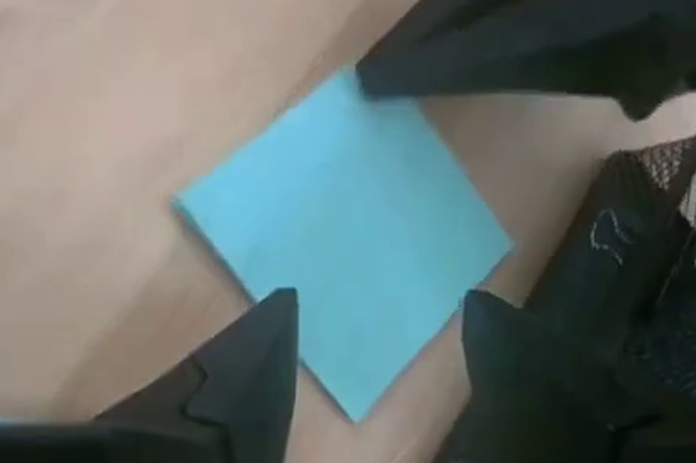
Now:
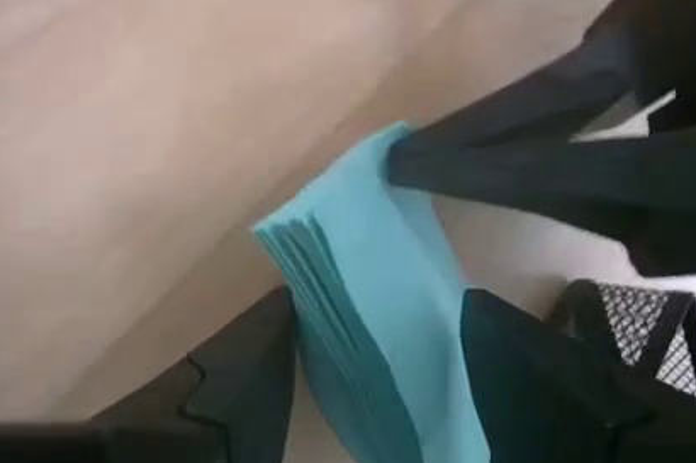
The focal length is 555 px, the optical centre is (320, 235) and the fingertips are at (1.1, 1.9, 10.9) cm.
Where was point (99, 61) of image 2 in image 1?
[117, 66]
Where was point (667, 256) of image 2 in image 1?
[640, 90]
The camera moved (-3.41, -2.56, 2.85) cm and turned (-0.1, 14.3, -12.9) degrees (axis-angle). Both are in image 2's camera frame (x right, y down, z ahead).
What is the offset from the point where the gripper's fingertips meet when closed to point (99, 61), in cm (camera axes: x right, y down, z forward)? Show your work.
In image 1: (117, 66)
Lens distortion: small
With the camera's turn undone = (117, 66) rotated by (0.1, -14.3, 12.9) degrees = (-7, -20)
Parallax in x = -7 - 99 = -106 px
Pixels from centre = -7 - 320 = -327 px
Depth = (focal length * move right - pixels from centre * move ahead) / parallax = (555 * (-3.41) - (-327) * 2.85) / (-106) = (-1892.55 - (-931.95)) / (-106) = -960.6 / (-106) = 9.1 cm
Right of the camera = (x - centre x) * depth / focal length = (99 - 320) * 9.1 / 555 = -3.6 cm
Down from the camera = (y - centre y) * depth / focal length = (61 - 235) * 9.1 / 555 = -2.9 cm
From the fingertips = (right, down, depth) - fingertips = (-3.6, -2.9, 9.1) - (1.1, 1.9, 10.9) = (-4.7, -4.8, -1.8) cm
Between the fingers? no
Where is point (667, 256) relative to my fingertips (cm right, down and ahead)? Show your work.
In image 1: (640, 90)
Lens distortion: small
With the camera's turn undone = (640, 90) rotated by (0.1, -14.3, 12.9) degrees = (498, 157)
Parallax in x = 498 - 667 = -169 px
Pixels from centre = 498 - 320 = 178 px
Depth = (focal length * move right - pixels from centre * move ahead) / parallax = (555 * (-3.41) - 178 * 2.85) / (-169) = (-1892.55 - 507.3) / (-169) = -2399.85 / (-169) = 14.2 cm
Right of the camera = (x - centre x) * depth / focal length = (667 - 320) * 14.2 / 555 = 8.9 cm
Down from the camera = (y - centre y) * depth / focal length = (256 - 235) * 14.2 / 555 = 0.5 cm
From the fingertips = (right, down, depth) - fingertips = (8.9, 0.5, 14.2) - (1.1, 1.9, 10.9) = (7.8, -1.4, 3.3) cm
Between the fingers? no
